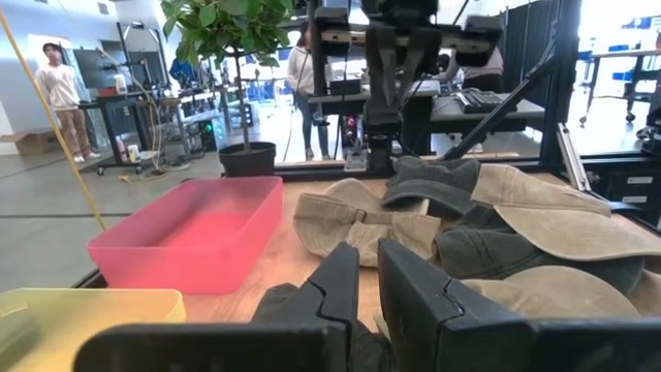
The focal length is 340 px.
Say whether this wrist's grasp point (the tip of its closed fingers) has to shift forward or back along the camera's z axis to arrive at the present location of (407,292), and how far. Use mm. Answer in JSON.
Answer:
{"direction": "back", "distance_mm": 33}

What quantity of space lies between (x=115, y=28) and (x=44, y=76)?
1086 mm

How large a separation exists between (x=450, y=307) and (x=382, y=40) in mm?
302

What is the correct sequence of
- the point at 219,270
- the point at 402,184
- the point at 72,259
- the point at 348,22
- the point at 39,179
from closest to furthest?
the point at 348,22 < the point at 219,270 < the point at 402,184 < the point at 72,259 < the point at 39,179

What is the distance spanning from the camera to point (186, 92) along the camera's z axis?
4.52m

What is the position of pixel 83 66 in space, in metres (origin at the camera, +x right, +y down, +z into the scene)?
(-3.007, -1.480, 3.977)

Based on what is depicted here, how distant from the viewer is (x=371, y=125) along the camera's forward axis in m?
0.73

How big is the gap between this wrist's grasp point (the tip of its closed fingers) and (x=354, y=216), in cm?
35.6

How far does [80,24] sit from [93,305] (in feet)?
16.84

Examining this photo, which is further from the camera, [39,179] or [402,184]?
[39,179]

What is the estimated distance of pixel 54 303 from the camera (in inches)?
12.42

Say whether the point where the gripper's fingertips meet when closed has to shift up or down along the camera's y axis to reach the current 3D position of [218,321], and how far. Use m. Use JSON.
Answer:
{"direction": "down", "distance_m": 0.122}

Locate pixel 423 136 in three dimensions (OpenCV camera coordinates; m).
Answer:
(0.317, -0.184, 1.168)

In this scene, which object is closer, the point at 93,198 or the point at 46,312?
the point at 46,312

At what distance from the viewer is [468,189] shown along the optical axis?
0.54 m

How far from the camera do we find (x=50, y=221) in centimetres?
287.5

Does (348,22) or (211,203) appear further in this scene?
(211,203)

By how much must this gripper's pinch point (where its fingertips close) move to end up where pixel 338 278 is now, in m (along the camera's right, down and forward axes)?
(-0.009, 0.001, -0.033)

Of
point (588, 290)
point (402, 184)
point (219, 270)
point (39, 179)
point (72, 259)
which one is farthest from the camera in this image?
point (39, 179)

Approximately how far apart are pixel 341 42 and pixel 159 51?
4.99 m

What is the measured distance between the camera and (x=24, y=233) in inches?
105.82

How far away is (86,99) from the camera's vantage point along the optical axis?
3.94 metres

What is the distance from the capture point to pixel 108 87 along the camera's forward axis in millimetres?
4149

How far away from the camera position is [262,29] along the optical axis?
585mm

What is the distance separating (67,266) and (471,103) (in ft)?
8.33

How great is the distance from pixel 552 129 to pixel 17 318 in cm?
87.5

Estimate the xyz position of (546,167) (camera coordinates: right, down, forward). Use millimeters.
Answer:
(458, -47, 712)
